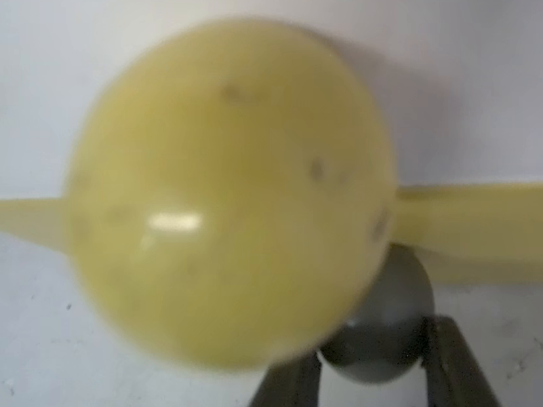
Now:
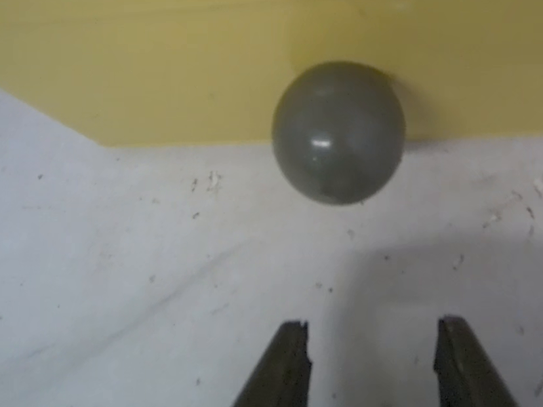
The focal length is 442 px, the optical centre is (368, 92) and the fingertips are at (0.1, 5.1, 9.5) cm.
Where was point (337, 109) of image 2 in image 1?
[372, 296]
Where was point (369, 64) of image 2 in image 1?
[397, 242]
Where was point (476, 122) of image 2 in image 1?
[497, 271]
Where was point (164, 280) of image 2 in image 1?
out of view
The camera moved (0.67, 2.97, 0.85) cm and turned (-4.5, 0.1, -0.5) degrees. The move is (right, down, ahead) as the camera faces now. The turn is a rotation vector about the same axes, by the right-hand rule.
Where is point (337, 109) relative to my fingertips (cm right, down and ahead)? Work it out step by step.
Match in image 1: (372, 296)
Lens distortion: small, but non-square pixels can throw off triangulation
Depth by eye ≈ 8.6 cm
Right of the camera = (x − centre x) × depth ÷ focal length = (337 − 368) × 8.6 ÷ 442 = -0.6 cm
Down from the camera = (y − centre y) × depth ÷ focal length = (109 − 92) × 8.6 ÷ 442 = 0.3 cm
From the fingertips = (right, down, depth) − fingertips = (-0.6, 0.3, 8.6) − (0.1, 5.1, 9.5) = (-0.7, -4.8, -0.9) cm
Between the fingers? no
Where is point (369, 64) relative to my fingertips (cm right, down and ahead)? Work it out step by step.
Match in image 1: (397, 242)
Lens distortion: small, but non-square pixels can throw off triangulation
Depth by eye ≈ 9.3 cm
Right of the camera = (x − centre x) × depth ÷ focal length = (369 − 368) × 9.3 ÷ 442 = 0.0 cm
Down from the camera = (y − centre y) × depth ÷ focal length = (64 − 92) × 9.3 ÷ 442 = -0.6 cm
From the fingertips = (right, down, depth) − fingertips = (0.0, -0.6, 9.3) − (0.1, 5.1, 9.5) = (-0.1, -5.7, -0.2) cm
Between the fingers? no
